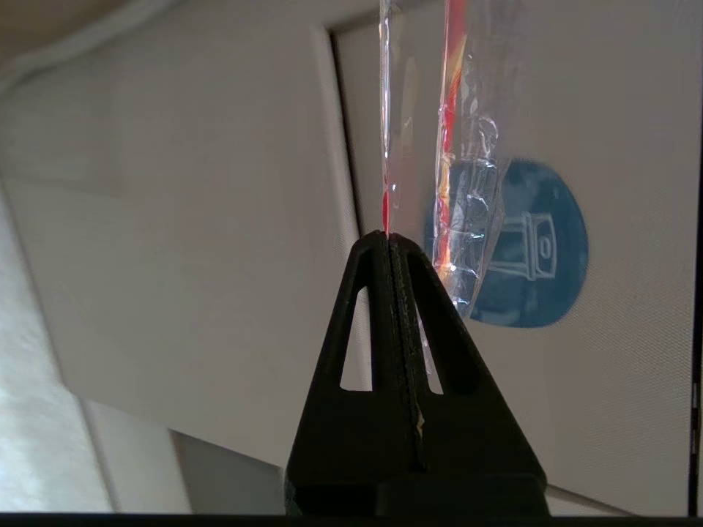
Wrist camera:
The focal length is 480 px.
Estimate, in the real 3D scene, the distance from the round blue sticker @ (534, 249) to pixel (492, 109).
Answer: Around 7.7 cm.
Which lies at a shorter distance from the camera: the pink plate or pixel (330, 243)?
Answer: This photo doesn't show any pink plate.
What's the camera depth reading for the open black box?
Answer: No open black box in view, so I can't say.
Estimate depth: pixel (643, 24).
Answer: Around 19.2 cm.
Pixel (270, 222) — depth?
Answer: Around 35.6 cm.
